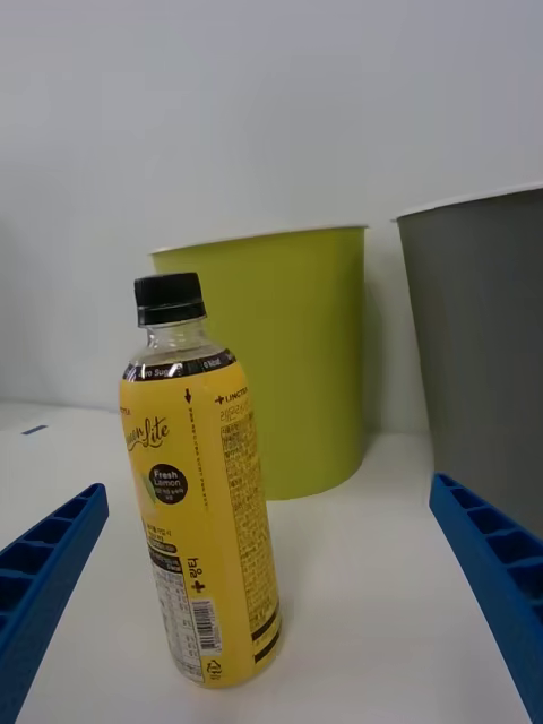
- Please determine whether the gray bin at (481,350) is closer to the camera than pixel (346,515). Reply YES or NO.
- YES.
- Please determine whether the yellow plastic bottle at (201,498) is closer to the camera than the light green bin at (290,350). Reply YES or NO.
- YES.
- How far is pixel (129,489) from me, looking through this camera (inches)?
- 17.9 in.
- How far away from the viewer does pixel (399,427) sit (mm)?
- 505 mm.
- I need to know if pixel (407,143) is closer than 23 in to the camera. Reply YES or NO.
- YES.
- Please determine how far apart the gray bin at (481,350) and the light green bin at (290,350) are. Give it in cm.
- 14.3 cm.
